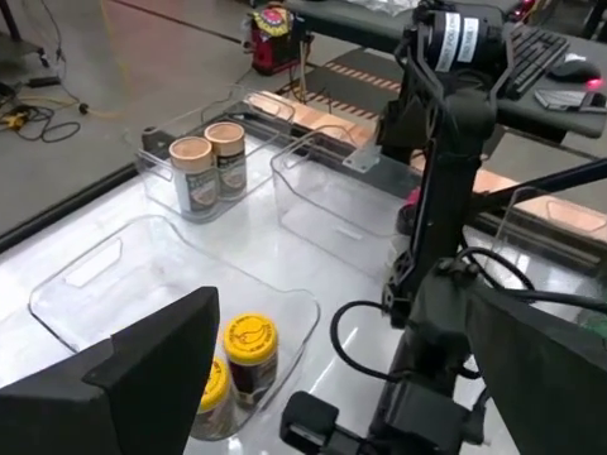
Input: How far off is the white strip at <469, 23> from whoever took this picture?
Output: approx. 35.7 centimeters
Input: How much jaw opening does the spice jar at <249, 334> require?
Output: approx. 4.5 centimeters
